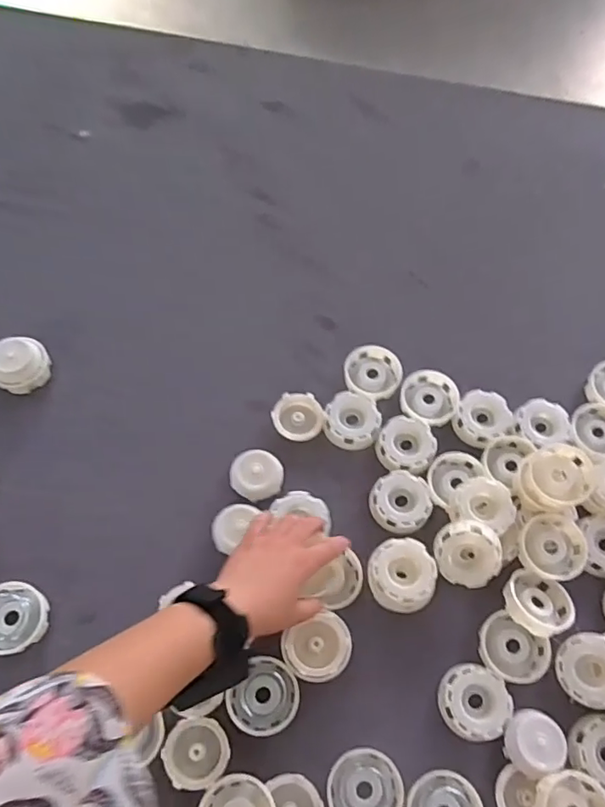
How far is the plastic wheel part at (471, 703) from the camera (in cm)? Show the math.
Edge pixels: (475, 663), (475, 742)
Physical size ≈ 7.4 cm
Apparent size = 742 − 663 = 79 px
Focal length ≈ 550 px
Distance = focal length × physical size ÷ apparent size = 550 × 7.4 ÷ 79 = 51.5 cm
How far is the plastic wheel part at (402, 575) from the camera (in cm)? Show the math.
Edge pixels: (402, 538), (402, 614)
Physical size ≈ 7.6 cm
Apparent size = 614 − 538 = 76 px
Distance = focal length × physical size ÷ apparent size = 550 × 7.6 ÷ 76 = 55.0 cm
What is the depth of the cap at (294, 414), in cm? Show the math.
Edge pixels: (270, 416), (324, 416)
Physical size ≈ 6.3 cm
Apparent size = 324 − 270 = 54 px
Distance = focal length × physical size ÷ apparent size = 550 × 6.3 ÷ 54 = 64.2 cm
